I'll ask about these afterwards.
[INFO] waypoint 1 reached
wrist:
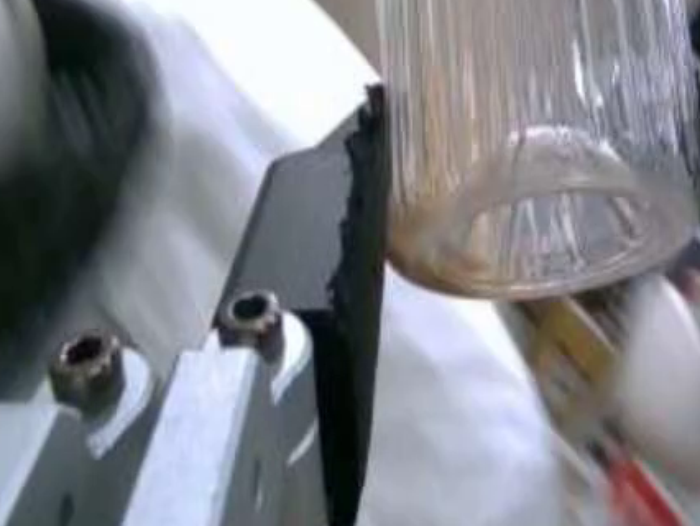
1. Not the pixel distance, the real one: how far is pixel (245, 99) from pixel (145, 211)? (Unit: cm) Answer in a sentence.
A string stretched from pixel (245, 99) to pixel (145, 211) would measure 10.4cm.
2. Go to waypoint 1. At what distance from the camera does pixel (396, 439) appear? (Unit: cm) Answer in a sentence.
The z-distance from the camera to pixel (396, 439) is 66.5cm.
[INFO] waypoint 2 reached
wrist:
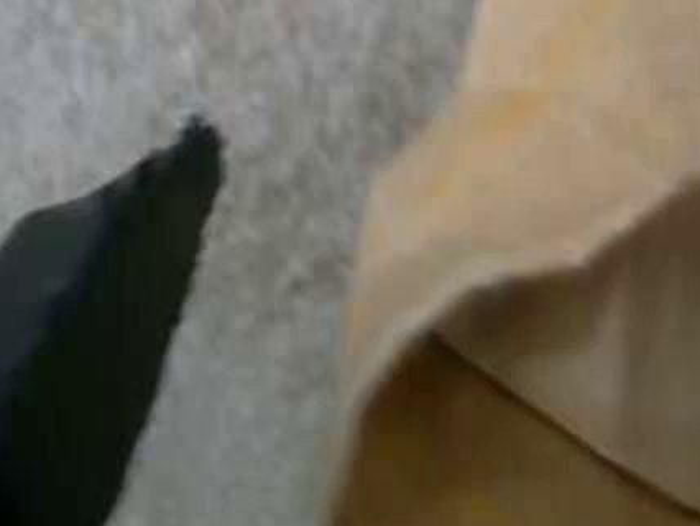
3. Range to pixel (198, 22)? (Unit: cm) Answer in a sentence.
Looking through the camera, pixel (198, 22) is about 21.0cm away.
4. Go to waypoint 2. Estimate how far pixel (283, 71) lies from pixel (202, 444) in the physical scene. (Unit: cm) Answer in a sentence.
Between pixel (202, 444) and pixel (283, 71), the distance is 6.8cm.
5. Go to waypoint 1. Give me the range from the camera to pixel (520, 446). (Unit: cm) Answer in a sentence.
Looking through the camera, pixel (520, 446) is about 68.5cm away.
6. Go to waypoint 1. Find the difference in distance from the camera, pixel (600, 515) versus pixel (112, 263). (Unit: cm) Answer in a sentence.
From the camera, pixel (600, 515) is more distant than pixel (112, 263) by 205.6cm.
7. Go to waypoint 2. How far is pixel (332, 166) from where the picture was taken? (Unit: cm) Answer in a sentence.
Pixel (332, 166) appears at a camera distance of 18.8cm.
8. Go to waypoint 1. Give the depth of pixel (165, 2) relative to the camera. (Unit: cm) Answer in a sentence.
The estimated depth of pixel (165, 2) from the camera is 68.1cm.
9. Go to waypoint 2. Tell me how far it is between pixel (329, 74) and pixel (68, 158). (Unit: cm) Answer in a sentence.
Pixel (329, 74) and pixel (68, 158) sit about 7.1cm from each other.
